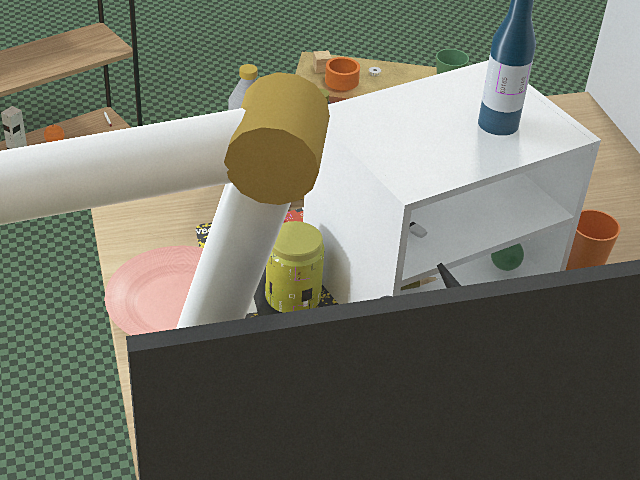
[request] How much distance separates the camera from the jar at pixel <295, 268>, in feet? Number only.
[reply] 5.2
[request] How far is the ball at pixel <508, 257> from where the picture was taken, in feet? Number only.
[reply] 5.5
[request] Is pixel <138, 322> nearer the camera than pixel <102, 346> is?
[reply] Yes
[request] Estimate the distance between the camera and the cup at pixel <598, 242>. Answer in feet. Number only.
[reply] 5.4
